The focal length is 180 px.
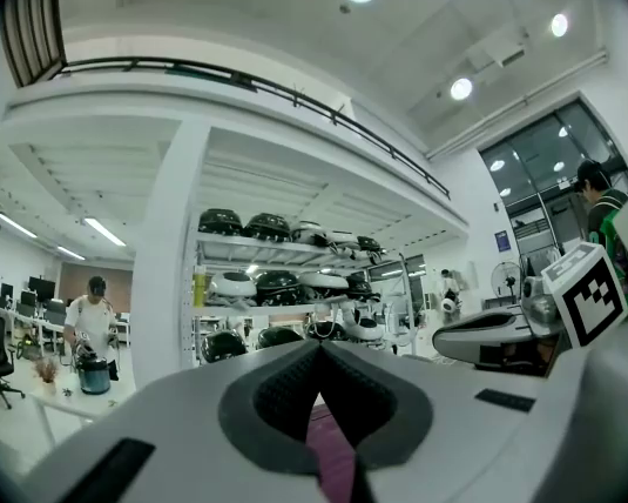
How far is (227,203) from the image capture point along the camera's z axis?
2.456m

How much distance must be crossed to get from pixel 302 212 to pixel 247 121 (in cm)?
173.4

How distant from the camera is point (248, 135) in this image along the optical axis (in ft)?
3.729

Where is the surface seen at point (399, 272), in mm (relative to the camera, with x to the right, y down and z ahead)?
(2792, 669, 5430)

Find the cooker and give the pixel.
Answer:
(333, 462)

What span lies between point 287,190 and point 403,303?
4565 mm

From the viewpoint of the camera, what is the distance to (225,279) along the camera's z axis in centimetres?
101.1

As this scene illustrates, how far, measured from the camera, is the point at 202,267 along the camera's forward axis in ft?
3.063

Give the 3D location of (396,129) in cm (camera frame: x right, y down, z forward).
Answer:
(197.1, -294.6, 357.5)

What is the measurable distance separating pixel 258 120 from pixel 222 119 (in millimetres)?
291

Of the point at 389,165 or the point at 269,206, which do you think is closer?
the point at 389,165

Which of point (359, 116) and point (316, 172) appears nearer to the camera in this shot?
point (316, 172)

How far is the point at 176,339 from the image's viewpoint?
687 millimetres

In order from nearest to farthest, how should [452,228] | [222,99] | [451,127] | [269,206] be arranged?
1. [222,99]
2. [269,206]
3. [452,228]
4. [451,127]

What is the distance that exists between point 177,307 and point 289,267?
3.723ft

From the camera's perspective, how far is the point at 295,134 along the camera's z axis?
4.477 ft

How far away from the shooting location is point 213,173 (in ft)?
5.920

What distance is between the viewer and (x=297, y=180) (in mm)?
2108
